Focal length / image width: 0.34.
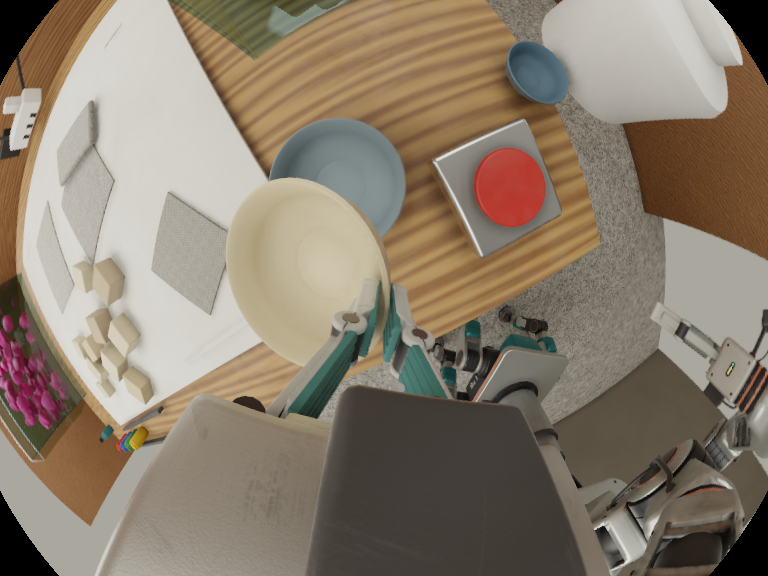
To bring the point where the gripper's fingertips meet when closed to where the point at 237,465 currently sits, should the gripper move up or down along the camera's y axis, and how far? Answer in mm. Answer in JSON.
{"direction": "down", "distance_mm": 19}

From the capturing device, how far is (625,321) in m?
1.322

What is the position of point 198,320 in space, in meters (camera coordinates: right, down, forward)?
(-0.382, 0.067, 0.442)

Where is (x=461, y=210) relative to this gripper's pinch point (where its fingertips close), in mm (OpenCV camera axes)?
(99, -109, 135)

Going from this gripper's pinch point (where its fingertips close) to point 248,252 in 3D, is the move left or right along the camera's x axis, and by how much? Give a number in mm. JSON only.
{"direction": "left", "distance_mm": 111}

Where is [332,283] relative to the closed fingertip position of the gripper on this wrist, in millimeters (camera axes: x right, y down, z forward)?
(-41, -16, 44)

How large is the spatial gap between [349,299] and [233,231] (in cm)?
10.8

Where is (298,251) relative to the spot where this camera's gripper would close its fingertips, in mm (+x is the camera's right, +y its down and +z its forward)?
(-72, -44, 44)

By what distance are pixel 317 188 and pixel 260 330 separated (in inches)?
5.15

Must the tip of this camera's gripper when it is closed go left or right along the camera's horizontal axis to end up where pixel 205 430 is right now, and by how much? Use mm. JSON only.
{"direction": "left", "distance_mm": 33}

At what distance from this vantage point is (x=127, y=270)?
1.310ft

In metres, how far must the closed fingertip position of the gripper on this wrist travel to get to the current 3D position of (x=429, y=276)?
0.257

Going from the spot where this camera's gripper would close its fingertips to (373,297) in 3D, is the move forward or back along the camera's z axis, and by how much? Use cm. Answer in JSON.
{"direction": "back", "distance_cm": 2.0}

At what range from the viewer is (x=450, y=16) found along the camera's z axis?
24.2 centimetres

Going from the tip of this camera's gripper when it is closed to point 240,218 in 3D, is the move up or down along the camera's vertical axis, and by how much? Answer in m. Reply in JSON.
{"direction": "up", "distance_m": 0.064}

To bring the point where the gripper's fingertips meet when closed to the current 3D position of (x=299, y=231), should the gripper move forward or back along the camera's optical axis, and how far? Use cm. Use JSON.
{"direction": "forward", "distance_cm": 3.2}

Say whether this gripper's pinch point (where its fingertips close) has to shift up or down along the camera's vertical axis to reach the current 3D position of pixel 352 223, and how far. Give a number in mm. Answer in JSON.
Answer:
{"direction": "up", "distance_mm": 58}

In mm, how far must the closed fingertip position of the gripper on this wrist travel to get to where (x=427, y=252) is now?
248

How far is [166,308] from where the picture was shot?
1.425ft

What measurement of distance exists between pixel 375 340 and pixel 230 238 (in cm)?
13.4
